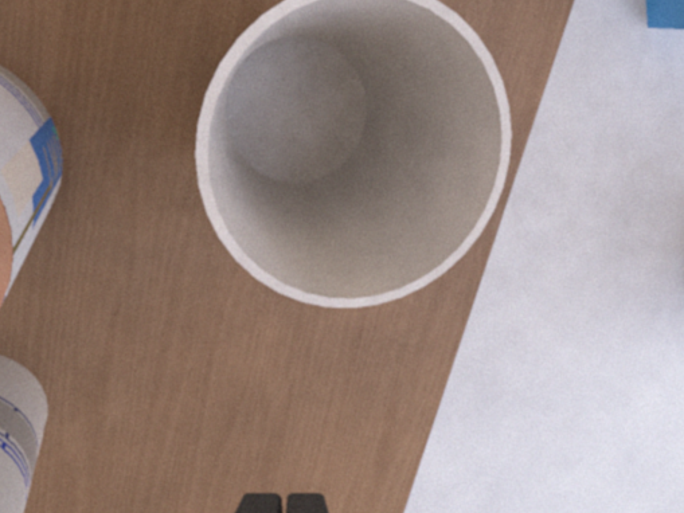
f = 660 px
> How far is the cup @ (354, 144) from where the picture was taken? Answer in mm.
280 millimetres.
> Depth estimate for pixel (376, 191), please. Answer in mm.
251 millimetres.
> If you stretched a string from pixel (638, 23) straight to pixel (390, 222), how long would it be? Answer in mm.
168 millimetres.
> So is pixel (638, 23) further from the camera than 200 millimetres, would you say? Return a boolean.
True
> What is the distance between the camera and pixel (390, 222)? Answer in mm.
233 millimetres.
